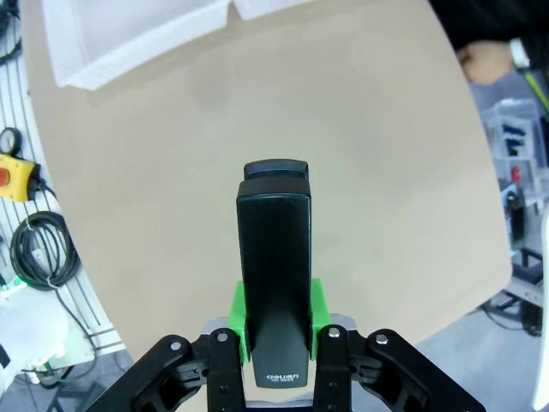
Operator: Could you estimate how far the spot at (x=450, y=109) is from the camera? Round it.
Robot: about 15 inches
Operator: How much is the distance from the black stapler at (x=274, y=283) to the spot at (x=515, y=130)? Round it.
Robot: about 70 inches
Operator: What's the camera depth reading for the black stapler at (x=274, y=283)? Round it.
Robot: about 4 inches
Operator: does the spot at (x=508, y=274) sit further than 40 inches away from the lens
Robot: nope
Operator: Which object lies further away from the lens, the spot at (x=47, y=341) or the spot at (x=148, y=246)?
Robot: the spot at (x=47, y=341)
